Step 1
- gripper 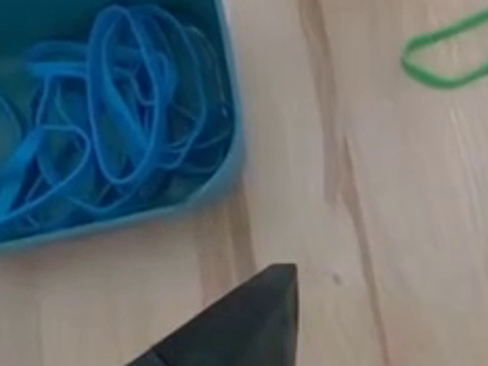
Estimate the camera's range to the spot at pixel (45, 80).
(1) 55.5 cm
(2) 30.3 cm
2

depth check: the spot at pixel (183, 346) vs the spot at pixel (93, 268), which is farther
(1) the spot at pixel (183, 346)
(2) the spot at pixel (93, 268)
2

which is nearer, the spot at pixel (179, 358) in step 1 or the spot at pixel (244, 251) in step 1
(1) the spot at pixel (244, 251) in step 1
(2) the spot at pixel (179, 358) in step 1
2

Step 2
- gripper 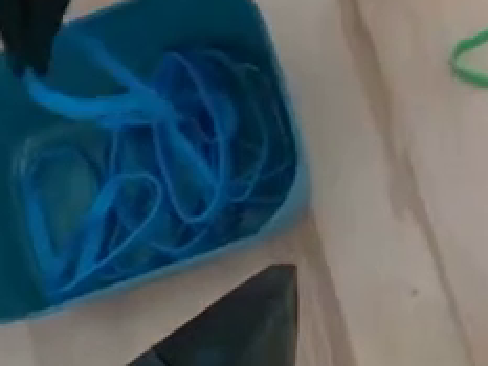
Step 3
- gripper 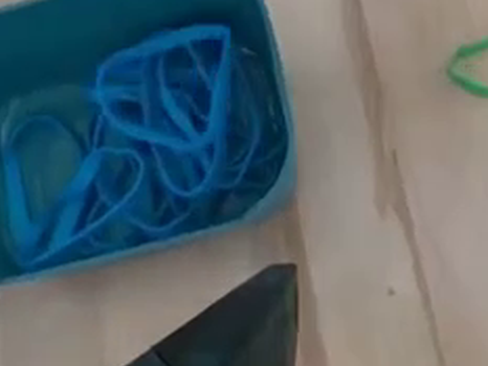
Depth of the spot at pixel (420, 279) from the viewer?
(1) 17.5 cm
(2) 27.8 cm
2

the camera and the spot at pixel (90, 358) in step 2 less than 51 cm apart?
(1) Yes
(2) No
1

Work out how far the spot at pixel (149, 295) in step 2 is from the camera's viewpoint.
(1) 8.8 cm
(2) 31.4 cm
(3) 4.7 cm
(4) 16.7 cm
2

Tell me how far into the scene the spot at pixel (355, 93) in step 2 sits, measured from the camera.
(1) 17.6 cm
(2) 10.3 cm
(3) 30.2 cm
3

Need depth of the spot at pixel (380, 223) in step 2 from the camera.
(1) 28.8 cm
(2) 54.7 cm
1

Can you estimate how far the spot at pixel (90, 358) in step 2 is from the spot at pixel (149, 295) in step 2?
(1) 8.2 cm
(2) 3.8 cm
2

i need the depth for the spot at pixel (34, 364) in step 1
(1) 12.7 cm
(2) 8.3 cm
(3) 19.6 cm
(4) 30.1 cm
4

